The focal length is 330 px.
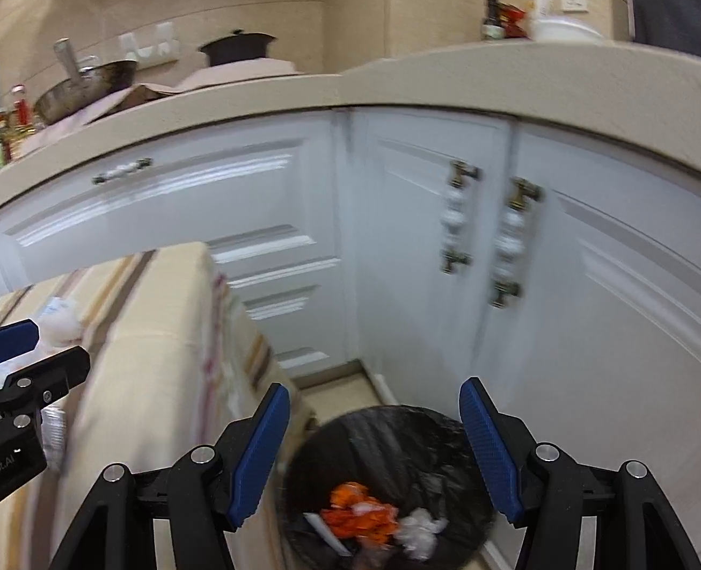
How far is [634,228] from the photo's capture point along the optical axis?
151 mm

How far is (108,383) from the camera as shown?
199 millimetres

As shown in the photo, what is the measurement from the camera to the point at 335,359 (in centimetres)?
85.3

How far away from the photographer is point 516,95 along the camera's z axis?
0.616ft

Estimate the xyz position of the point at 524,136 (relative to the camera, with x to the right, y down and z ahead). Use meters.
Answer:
(0.140, -0.125, 0.225)

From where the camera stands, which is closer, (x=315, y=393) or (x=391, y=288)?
(x=391, y=288)

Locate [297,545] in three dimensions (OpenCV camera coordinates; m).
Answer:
(-0.064, 0.280, 0.273)

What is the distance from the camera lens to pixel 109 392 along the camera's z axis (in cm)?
19.0

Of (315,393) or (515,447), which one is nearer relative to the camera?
(515,447)

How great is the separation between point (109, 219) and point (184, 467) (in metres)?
0.606

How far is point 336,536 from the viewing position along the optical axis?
34.8 cm

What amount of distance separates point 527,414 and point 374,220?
0.400m

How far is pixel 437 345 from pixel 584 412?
24.7cm

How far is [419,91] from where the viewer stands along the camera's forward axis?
30.4 cm

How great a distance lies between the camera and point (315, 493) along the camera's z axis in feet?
1.276

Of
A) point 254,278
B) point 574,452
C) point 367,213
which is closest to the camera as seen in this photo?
point 574,452

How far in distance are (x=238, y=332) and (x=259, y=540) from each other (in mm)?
294

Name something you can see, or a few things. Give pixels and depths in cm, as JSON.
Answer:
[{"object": "bin", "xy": [391, 504], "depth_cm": 38.0}]
